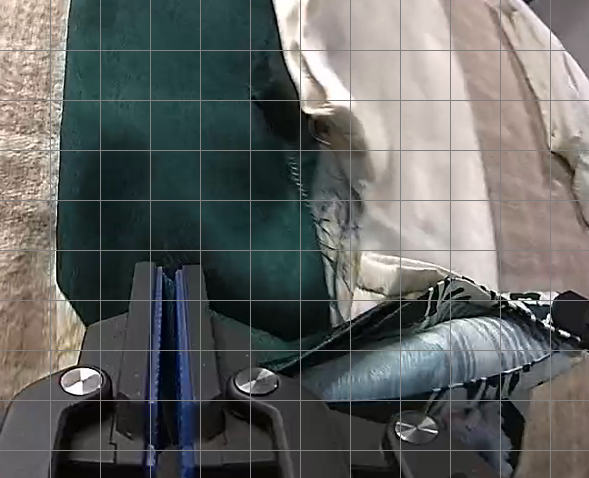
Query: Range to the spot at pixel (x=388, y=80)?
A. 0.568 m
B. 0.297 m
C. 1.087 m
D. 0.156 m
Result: B
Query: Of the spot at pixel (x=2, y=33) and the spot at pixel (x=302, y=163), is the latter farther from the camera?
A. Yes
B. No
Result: A
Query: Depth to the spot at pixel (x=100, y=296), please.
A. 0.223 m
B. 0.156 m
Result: B
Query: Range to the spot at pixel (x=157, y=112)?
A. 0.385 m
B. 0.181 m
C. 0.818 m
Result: B
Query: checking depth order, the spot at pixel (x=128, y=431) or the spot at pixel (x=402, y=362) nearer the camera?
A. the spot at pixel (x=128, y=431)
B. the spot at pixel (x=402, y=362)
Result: A
